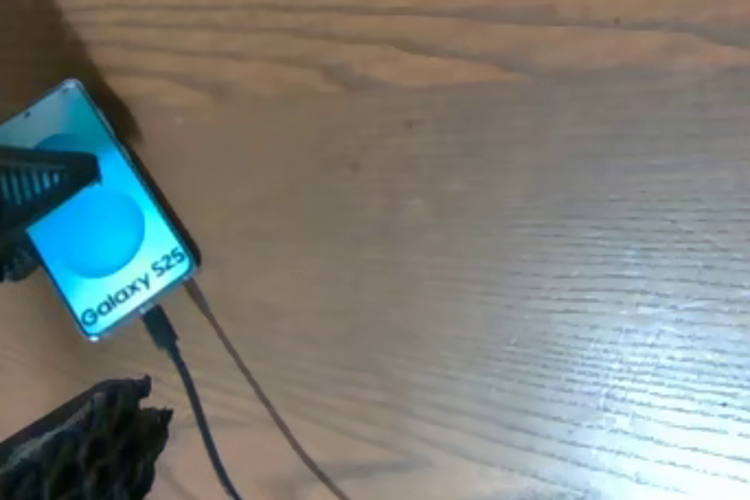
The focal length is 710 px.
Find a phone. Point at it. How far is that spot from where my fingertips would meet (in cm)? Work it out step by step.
Where the fingertips would meet: pixel (474, 418), depth ≈ 9.5 cm
Phone: pixel (110, 240), depth ≈ 39.4 cm
Ahead = object depth − fingertip depth = 39.4 − 9.5 = 29.9 cm
Right of the fingertips ≈ -20.3 cm
Down from the fingertips ≈ 1.2 cm
Distance = √(ahead² + right² + down²) = √(29.9² + (-20.3)² + 1.2²) = 36.2 cm
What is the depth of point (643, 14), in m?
0.269
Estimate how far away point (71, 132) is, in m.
0.406
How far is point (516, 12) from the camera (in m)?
0.293
